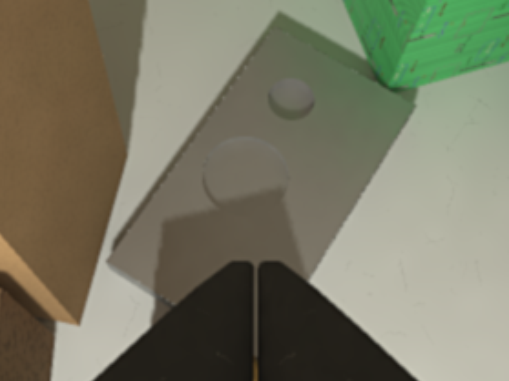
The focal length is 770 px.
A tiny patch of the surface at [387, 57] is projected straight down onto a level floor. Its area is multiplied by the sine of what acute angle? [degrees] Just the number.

0

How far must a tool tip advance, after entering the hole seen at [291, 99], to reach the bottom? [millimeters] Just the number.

9

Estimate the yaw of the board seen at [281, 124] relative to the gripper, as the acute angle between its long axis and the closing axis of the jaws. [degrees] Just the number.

58

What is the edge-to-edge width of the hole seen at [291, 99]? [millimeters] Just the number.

25

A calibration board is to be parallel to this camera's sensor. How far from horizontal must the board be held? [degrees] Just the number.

21

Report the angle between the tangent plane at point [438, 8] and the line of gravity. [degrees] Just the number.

1

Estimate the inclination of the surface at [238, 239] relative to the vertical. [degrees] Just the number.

90

